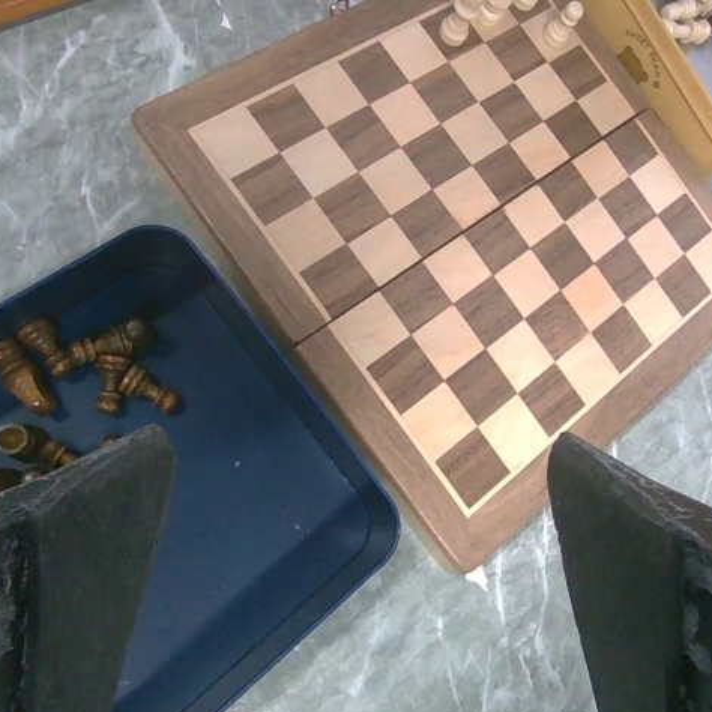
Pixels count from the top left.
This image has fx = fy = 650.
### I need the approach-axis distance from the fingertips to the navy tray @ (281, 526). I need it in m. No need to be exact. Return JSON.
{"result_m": 0.06}

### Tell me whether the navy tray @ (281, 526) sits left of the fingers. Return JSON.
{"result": true}

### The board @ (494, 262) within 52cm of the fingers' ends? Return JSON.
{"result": true}

